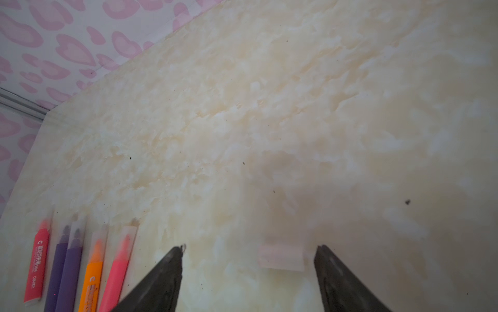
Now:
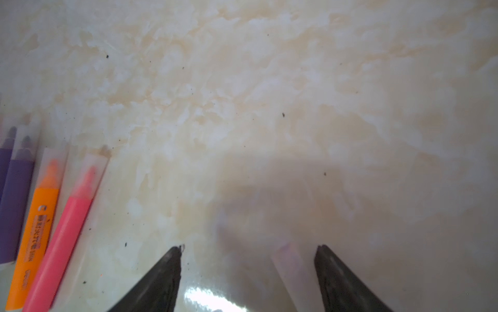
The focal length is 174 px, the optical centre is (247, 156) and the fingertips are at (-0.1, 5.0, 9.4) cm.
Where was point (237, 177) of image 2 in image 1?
[223, 211]
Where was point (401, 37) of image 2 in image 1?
[295, 103]
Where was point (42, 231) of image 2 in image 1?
[92, 298]
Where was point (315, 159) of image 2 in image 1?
[266, 184]
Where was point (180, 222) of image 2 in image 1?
[192, 255]
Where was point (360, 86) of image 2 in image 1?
[281, 135]
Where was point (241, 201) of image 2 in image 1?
[229, 226]
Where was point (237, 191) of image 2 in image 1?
[225, 220]
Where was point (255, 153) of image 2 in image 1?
[232, 192]
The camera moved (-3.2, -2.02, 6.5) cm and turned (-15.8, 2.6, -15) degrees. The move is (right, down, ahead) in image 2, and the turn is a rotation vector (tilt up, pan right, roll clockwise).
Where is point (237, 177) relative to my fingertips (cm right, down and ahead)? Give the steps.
Match in image 1: (223, 211)
Lens distortion: small, but non-square pixels can throw off triangulation
Depth by eye ≈ 12.1 cm
Right of the camera ≈ -0.7 cm
Down from the camera ≈ 1.3 cm
From the fingertips = (right, down, depth) - fingertips = (-0.7, 1.3, 12.1) - (-0.1, 5.0, 9.4) = (-0.6, -3.7, 2.7) cm
Would closing now pinch that exact spot? no
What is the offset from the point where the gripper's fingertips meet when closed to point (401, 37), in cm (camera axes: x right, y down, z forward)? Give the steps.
Match in image 1: (295, 103)
Lens distortion: small
Without the rotation = (295, 103) rotated by (15.8, -2.6, 15) degrees = (312, 62)
Parallax in x = 312 - 401 = -89 px
Pixels from centre = 312 - 247 = 65 px
Depth = (focal length × move right - pixels from centre × move ahead) / parallax = (174 × (-3.2) - 65 × 6.5) / (-89) = (-556.8 - 422.5) / (-89) = -979.3 / (-89) = 11.0 cm
Right of the camera ≈ 9.7 cm
Down from the camera ≈ -7.0 cm
From the fingertips = (right, down, depth) - fingertips = (9.7, -7.0, 11.0) - (-0.1, 5.0, 9.4) = (9.8, -12.0, 1.6) cm
Would closing now pinch that exact spot? no
